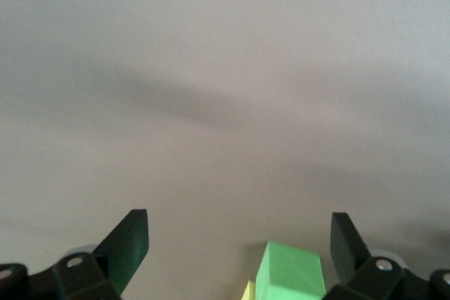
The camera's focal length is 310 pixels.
Prompt: How far does the green block seen at (290,275) sit to either side of the jaws?
Response: From here, 0.042 m to the right.

Prompt: If the hand keeps moving straight where it points, how far until the fingertips are level with the pale yellow block seen at (251,288)?
Response: 0.188 m more.

Prompt: How far do you have to raise or lower the gripper, in its own frame, to point straight at the pale yellow block seen at (251,288)?
Response: Around 0.165 m down, I think.

Prompt: What is the remaining forward travel for the fingers to reach the green block seen at (290,275)?
Response: Around 0.147 m to go.

